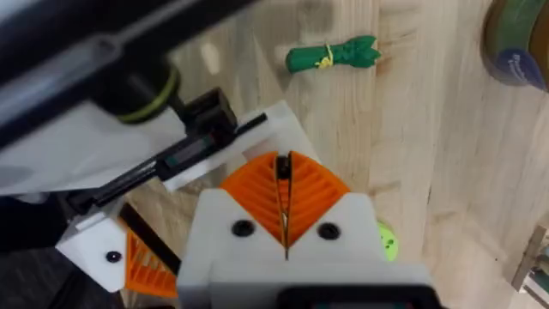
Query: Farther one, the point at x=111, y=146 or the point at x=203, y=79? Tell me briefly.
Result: The point at x=203, y=79 is further.
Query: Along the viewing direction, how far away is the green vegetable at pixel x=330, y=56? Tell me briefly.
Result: It's about 13.4 in away.
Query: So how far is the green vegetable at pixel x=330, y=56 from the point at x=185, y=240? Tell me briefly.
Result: Just about 11.9 in.
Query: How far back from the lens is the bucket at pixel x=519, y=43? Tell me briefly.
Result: The depth is 12.3 in.
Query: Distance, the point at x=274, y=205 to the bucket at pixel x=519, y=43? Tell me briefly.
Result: That's roughly 12.7 in.
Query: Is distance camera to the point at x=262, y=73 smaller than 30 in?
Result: yes
